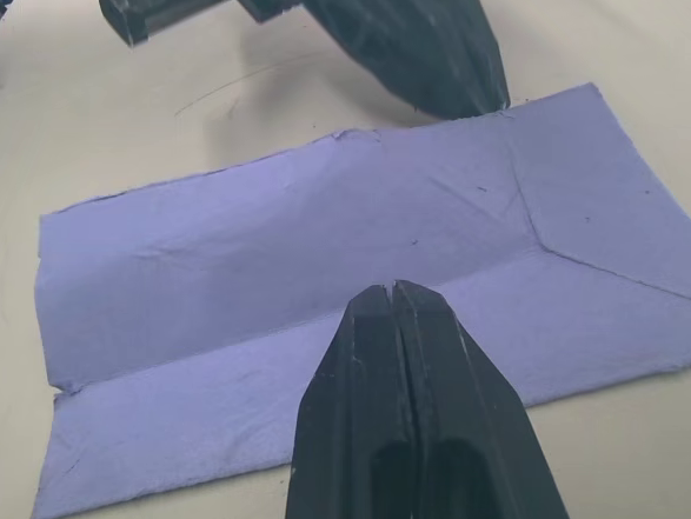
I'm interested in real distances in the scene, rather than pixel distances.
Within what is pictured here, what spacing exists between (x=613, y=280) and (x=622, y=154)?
0.128ft

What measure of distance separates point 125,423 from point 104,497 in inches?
0.55

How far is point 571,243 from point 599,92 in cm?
5.7

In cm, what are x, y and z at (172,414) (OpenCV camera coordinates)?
(-3.6, 3.2, 9.6)

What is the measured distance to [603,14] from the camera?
157mm

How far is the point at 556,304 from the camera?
9.5 cm

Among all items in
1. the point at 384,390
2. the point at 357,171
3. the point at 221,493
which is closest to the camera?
the point at 384,390

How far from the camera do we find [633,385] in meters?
0.086

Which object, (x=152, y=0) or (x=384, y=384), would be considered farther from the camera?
(x=152, y=0)

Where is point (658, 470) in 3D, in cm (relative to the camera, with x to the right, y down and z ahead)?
(5.4, 3.6, 7.8)

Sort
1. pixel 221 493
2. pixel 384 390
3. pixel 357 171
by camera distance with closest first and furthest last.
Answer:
1. pixel 384 390
2. pixel 221 493
3. pixel 357 171

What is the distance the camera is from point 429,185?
115 mm

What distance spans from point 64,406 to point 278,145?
88mm

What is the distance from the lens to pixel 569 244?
102mm

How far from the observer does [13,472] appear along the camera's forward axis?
96mm

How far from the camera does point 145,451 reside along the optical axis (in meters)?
0.094

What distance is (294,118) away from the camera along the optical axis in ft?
0.492

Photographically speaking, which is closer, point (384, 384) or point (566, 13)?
point (384, 384)

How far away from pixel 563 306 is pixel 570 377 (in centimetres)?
1.5

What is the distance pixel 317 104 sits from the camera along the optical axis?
152 millimetres

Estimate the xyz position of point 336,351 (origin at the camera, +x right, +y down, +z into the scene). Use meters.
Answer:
(-0.002, 0.015, 0.075)

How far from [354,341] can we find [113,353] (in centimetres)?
6.6

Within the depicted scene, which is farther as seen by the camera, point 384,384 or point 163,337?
point 163,337
